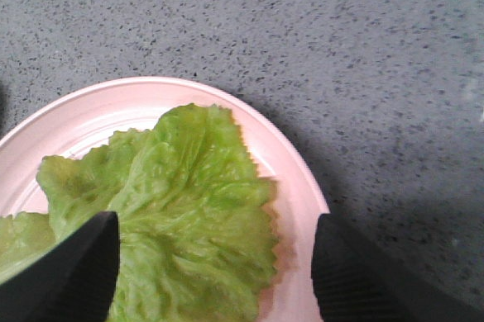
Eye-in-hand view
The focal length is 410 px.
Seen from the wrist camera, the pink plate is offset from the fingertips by 8 centimeters to the left.
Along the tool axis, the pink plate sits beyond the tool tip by 11 centimeters.
